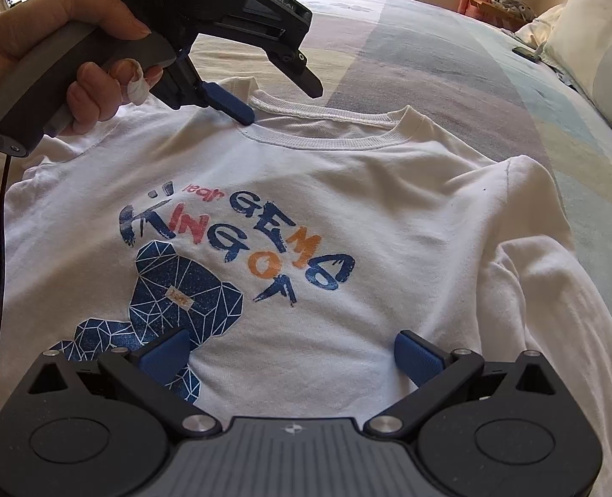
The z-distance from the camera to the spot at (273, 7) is 14.4 cm.
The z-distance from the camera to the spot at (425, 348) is 10.4 cm.
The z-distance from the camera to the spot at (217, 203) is 18.6 cm.
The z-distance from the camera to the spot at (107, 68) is 12.3 cm.
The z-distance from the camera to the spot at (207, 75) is 30.9 cm.
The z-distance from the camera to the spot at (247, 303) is 15.2 cm.
